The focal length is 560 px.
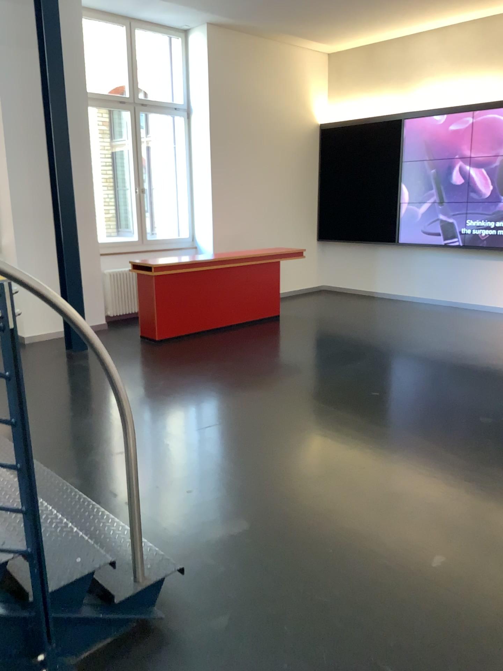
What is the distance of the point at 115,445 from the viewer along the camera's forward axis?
12.3 feet

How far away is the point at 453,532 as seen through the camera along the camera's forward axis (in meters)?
2.70

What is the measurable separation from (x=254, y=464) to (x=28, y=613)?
1800mm

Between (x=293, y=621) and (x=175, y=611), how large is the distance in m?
0.46

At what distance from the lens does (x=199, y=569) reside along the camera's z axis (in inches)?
96.0

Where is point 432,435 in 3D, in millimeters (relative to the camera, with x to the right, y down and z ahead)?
(1241, 730, 3818)

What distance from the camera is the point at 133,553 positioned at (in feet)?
6.87

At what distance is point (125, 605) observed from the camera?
204 cm

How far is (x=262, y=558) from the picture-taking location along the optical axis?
8.22ft

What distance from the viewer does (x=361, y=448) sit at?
362 cm

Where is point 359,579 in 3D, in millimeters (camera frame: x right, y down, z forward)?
(459, 1063, 2369)

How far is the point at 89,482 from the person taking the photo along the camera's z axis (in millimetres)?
3061

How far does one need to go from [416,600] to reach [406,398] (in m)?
2.38

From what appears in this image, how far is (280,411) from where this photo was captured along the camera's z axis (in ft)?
13.9

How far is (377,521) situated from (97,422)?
89.6 inches

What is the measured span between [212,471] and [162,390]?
4.63ft

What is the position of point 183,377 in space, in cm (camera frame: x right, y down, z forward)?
(-59, 43, 490)
